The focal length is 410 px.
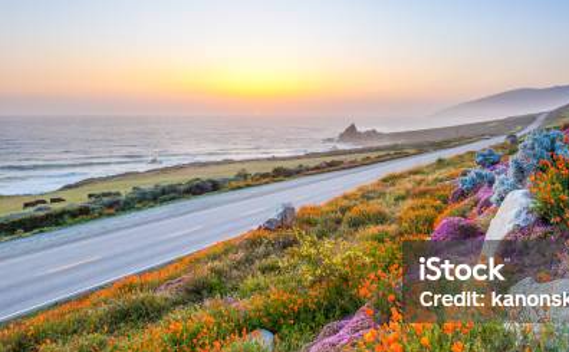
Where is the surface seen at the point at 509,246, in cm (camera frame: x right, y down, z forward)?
(344, 108, 599)

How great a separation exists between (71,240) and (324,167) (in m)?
28.9

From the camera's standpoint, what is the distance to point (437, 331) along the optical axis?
2946 millimetres

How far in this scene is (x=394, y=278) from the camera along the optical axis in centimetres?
637

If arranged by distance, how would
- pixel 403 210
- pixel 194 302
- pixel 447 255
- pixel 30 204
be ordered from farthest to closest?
pixel 30 204 > pixel 403 210 > pixel 194 302 > pixel 447 255

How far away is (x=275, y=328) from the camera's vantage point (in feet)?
25.5

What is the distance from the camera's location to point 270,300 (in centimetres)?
831

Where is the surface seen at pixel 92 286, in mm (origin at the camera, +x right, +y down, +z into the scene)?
(-6410, 3768, 14536)

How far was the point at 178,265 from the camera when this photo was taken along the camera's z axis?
1458cm

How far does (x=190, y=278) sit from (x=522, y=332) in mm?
10703

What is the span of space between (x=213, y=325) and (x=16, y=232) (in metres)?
22.5

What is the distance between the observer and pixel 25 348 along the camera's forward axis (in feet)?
33.2

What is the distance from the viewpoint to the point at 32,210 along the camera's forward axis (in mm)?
31779

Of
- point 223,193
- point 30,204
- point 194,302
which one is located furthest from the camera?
point 30,204

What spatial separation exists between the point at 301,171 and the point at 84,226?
74.5 feet

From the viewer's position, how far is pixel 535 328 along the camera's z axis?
9.79 ft

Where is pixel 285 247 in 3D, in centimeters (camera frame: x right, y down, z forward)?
(6, 252, 1438)

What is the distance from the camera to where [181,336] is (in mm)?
7824

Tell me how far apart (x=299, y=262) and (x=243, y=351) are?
17.1 ft

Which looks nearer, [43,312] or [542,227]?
[542,227]

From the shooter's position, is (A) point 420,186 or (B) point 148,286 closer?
(B) point 148,286

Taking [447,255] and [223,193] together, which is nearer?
[447,255]

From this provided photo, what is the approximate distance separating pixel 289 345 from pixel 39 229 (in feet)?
76.7
